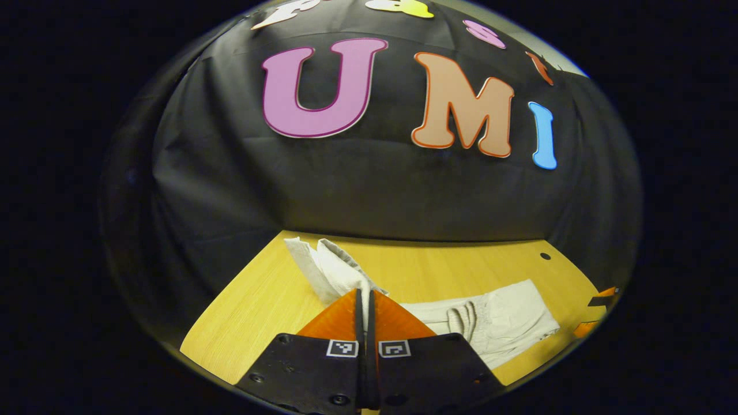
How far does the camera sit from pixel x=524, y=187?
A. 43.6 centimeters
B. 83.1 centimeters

A. 43.6 centimeters

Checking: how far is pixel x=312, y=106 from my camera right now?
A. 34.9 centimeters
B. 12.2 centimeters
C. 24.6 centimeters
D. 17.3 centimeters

A. 34.9 centimeters

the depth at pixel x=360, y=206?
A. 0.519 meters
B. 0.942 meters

A. 0.519 meters

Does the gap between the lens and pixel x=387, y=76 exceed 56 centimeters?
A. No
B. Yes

A. No

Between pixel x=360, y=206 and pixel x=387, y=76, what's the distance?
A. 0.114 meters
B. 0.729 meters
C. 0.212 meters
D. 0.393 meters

D. 0.393 meters

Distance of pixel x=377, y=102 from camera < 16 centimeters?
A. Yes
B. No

B. No

